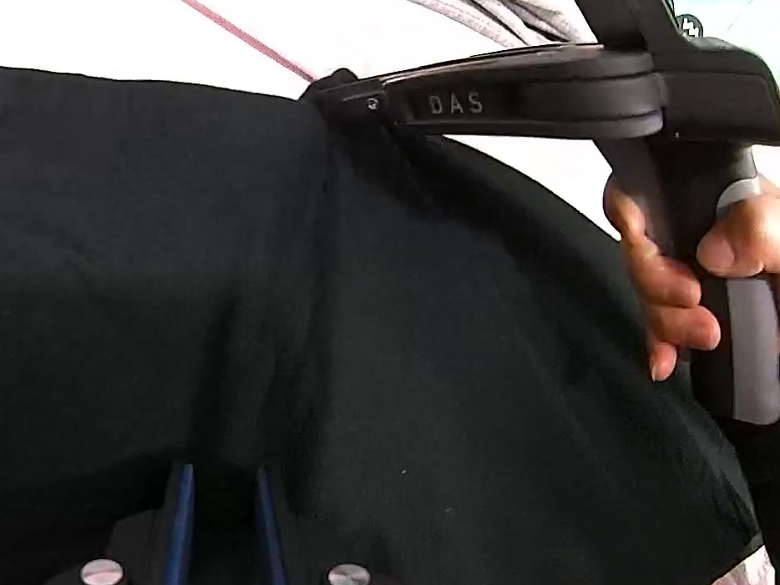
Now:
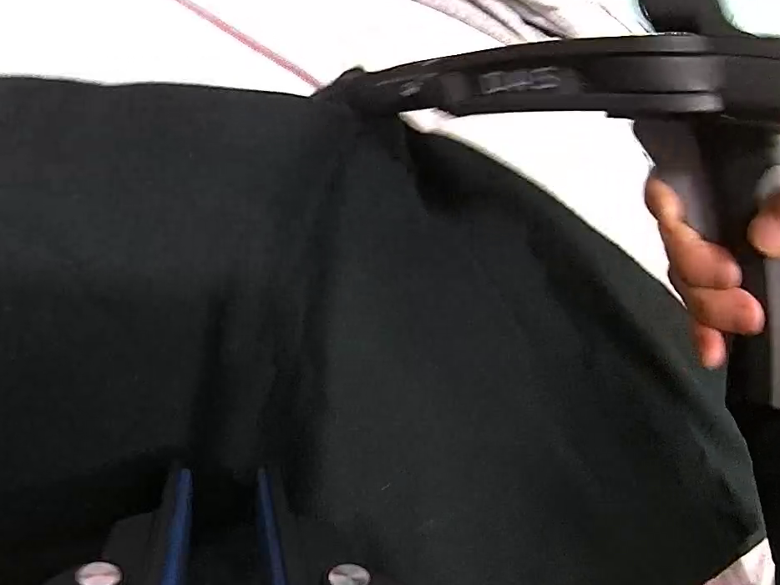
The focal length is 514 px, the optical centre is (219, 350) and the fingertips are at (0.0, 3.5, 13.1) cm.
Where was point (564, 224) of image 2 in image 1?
[567, 225]
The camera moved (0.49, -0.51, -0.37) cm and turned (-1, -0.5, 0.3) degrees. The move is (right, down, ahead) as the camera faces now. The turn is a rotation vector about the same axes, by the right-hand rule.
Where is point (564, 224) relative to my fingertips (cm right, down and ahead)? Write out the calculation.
In image 1: (567, 225)
Lens distortion: too large to triangulate
Estimated depth ≈ 19.4 cm
Right of the camera ≈ 16.0 cm
Down from the camera ≈ -5.8 cm
Offset = (right, down, depth) - fingertips = (16.0, -5.8, 19.4) - (0.0, 3.5, 13.1) = (16.0, -9.3, 6.3) cm
Between the fingers? no
